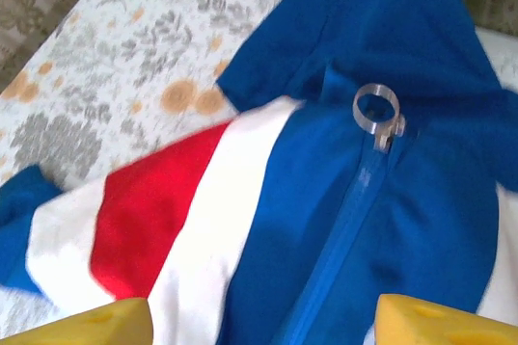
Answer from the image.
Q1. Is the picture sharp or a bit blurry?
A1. It is a bit soft and blurry, though the main shapes and colours are still clear.

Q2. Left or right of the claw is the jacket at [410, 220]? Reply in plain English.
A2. To grasp the jacket at [410, 220], the jaws have to slide right.

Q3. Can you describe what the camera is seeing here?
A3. A blue garment with white and red bands on its sleeve is spread over a pale cloth with a grey and orange floral pattern. A blue zip with a ring-shaped pull runs down its front. Two yellow gripper fingertips show at the bottom edge.

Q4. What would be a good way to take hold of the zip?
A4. Grip the ring and pull gently along the zip.

